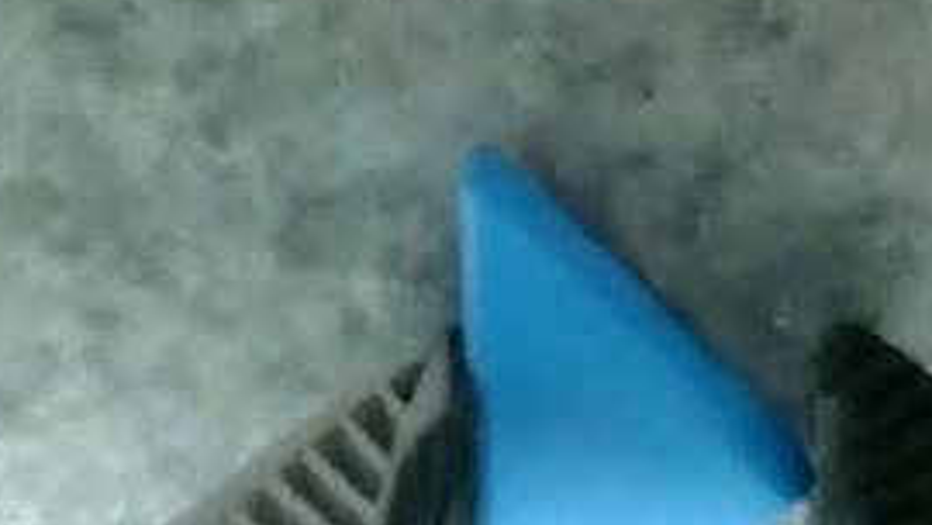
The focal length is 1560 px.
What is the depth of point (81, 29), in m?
0.104
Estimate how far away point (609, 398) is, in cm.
11.0
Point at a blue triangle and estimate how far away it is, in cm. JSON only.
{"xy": [595, 450], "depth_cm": 11.1}
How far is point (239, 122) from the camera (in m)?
0.106
